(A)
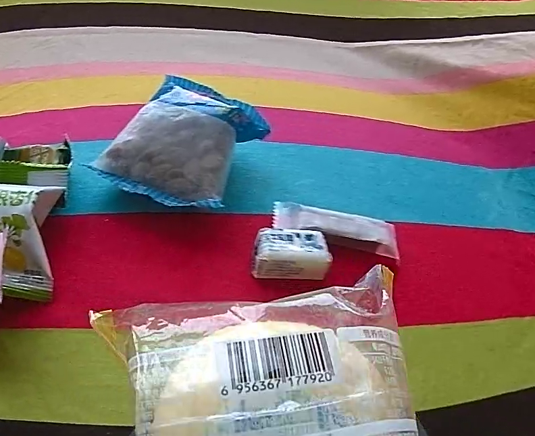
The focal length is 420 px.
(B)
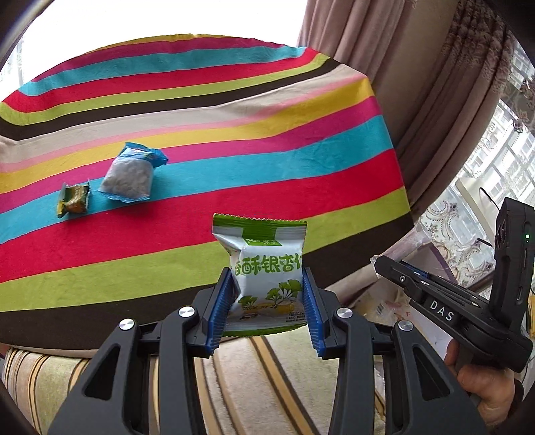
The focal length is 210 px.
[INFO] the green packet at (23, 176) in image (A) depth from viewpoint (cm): 19.0
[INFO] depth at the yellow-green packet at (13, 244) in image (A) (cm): 16.7
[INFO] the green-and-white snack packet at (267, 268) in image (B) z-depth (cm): 10.3
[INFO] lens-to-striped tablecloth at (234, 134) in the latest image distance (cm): 33.2
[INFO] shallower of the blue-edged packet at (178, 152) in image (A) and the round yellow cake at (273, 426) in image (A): round yellow cake
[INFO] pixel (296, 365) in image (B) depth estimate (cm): 12.8
